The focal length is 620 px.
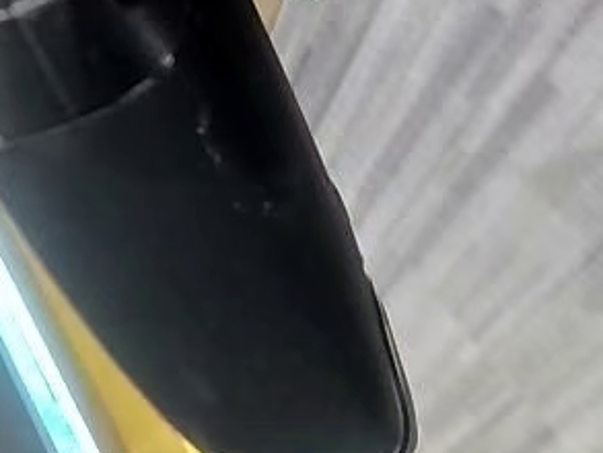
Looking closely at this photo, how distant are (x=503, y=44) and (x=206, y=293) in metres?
0.66

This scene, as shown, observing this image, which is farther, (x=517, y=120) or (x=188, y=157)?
(x=517, y=120)

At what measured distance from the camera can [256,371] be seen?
0.09 m

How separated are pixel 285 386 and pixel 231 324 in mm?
13

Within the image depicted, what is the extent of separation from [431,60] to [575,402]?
1.411ft

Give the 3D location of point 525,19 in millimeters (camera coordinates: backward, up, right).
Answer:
(-642, 223, 242)

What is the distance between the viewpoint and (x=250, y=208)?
8.2 centimetres

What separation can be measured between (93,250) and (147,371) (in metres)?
0.02

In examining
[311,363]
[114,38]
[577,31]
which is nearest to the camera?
[114,38]

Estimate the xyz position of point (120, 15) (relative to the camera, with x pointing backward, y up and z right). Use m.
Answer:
(-0.063, 0.022, -0.019)

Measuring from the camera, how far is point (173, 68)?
68 millimetres

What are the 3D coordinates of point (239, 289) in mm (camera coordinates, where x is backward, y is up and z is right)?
(-87, -8, -8)

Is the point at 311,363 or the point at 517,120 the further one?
the point at 517,120

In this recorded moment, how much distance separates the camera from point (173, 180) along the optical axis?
76 millimetres

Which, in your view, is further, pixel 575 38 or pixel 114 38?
pixel 575 38

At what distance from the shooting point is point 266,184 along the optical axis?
0.267 feet

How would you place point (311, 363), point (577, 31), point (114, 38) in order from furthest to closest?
point (577, 31), point (311, 363), point (114, 38)

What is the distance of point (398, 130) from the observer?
815 millimetres

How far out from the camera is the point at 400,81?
79.0 centimetres

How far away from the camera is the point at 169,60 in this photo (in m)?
0.07

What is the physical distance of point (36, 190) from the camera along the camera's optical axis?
74 millimetres

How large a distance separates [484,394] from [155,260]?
0.82 meters
